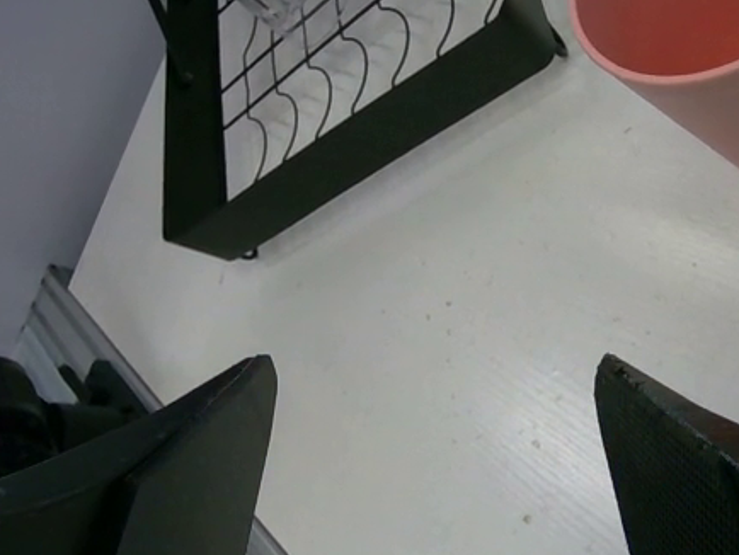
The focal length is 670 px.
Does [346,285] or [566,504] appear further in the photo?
[346,285]

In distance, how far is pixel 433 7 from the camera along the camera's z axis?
17.12 inches

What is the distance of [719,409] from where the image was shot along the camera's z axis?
26.3 cm

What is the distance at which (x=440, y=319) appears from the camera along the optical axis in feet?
1.243

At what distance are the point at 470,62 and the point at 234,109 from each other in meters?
0.271

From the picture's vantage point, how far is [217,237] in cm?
46.7

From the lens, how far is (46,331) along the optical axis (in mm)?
742

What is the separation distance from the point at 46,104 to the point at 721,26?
2.150 ft

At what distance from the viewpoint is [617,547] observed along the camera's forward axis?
0.920ft

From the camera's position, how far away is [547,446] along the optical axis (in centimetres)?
31.5

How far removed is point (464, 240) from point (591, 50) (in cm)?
18.9

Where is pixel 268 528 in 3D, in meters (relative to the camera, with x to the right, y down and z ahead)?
(-0.064, 0.162, 0.439)

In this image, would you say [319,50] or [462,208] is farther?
[319,50]

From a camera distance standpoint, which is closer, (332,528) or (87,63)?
(332,528)

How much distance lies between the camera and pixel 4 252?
2.432ft

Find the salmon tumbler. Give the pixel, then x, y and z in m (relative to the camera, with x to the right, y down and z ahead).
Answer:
[731, 11], at (0.139, -0.103, 0.243)

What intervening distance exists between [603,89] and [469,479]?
21.4cm

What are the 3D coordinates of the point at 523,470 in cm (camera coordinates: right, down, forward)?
(7.5, 9.4, 32.1)
